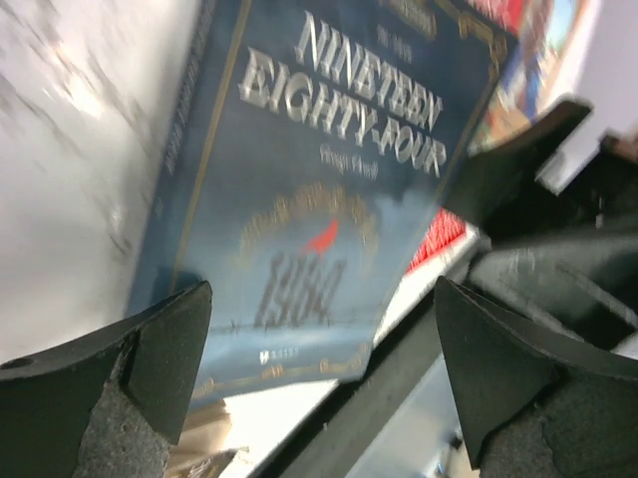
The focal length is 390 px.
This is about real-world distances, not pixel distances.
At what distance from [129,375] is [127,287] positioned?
0.07 metres

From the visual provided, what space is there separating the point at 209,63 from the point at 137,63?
0.073 feet

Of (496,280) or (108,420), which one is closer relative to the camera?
(108,420)

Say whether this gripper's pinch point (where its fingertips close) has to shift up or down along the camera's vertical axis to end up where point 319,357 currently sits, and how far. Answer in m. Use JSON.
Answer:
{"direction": "down", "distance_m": 0.046}

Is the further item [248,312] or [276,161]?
[248,312]

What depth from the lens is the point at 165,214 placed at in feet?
0.43

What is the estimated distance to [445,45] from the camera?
0.578ft

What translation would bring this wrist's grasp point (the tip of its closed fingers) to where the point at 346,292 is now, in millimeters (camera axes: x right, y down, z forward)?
(13, 9, 58)

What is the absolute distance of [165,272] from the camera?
139 millimetres

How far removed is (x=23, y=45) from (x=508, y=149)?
9.24 inches

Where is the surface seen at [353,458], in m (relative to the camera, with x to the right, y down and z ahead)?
(0.029, 0.222, 0.394)

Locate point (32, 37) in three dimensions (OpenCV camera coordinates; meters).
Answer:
(-0.075, -0.052, 0.100)

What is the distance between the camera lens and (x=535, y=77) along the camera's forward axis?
1.192 ft

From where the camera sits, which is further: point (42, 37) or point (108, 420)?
point (42, 37)

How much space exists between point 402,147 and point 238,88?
3.45 inches

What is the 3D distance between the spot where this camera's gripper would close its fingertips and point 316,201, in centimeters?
4.0

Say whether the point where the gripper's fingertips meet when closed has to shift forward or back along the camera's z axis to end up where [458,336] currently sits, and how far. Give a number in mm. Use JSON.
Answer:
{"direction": "back", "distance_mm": 28}

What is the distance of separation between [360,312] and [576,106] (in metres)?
0.18

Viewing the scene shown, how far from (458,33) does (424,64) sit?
23 mm

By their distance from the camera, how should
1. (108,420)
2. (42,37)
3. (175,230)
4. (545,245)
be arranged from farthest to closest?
(545,245) → (175,230) → (42,37) → (108,420)

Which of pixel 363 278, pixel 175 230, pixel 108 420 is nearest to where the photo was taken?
pixel 108 420

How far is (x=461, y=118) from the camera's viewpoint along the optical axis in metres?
0.20

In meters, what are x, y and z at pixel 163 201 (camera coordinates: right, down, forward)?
(-0.055, -0.013, 0.132)

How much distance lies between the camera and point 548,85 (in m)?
0.39

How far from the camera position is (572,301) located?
0.564 ft

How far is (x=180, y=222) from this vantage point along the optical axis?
13.4cm

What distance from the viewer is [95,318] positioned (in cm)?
14.0
